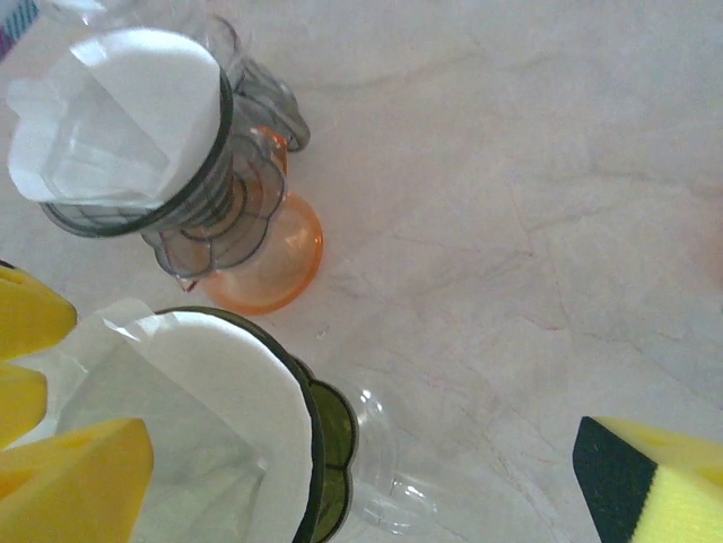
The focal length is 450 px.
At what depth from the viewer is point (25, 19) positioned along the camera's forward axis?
0.581 metres

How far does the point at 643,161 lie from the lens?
1.044ft

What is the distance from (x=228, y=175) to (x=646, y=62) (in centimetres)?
33.4

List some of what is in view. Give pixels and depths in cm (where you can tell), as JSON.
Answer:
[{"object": "dripper", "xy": [334, 453], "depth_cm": 20.1}, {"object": "filter", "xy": [215, 396]}]

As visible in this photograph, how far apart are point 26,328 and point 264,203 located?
0.134 m

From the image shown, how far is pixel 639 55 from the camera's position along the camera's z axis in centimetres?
34.6

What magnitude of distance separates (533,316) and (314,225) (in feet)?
0.576

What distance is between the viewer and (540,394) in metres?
0.282

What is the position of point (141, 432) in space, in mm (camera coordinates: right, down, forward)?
(-44, 33, 91)

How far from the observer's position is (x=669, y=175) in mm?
311

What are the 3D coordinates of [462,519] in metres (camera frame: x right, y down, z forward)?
(0.065, 0.150, 0.268)

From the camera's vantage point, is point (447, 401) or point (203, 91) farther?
point (447, 401)

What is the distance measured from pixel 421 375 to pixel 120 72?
244 millimetres

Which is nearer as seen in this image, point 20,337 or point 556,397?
point 20,337

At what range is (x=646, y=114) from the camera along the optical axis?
0.329m

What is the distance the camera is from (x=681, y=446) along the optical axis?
0.075 meters

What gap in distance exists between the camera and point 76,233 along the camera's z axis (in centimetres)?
19.5

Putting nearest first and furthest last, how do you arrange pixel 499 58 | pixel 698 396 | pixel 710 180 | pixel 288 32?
pixel 698 396 < pixel 710 180 < pixel 499 58 < pixel 288 32
